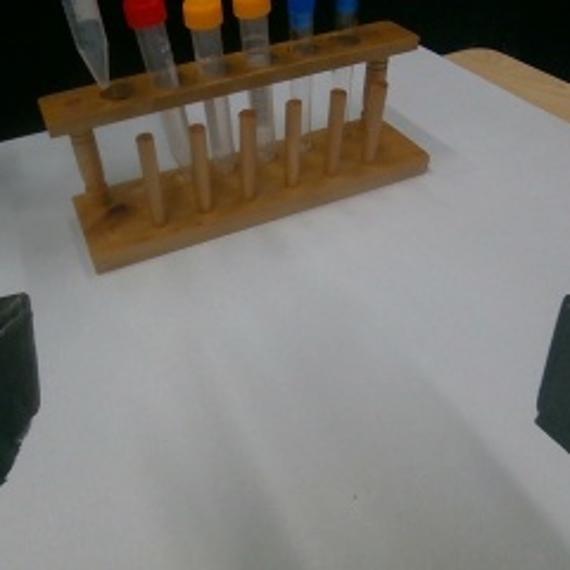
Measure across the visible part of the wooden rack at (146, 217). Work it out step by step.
True size ~ 19.7 cm
Edge pixels: (84, 181), (385, 95)
Size in pixels = sqrt((385 - 84)**2 + (181 - 95)**2) = 313 px
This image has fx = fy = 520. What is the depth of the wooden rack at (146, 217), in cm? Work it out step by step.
Distance = focal length * true size / size in pixels = 520 * 19.7 / 313 = 32.7 cm
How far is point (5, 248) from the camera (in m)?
0.338
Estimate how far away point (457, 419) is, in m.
0.231
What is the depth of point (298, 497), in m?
0.210
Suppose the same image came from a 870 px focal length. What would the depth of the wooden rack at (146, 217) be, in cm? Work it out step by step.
Distance = focal length * true size / size in pixels = 870 * 19.7 / 313 = 54.8 cm
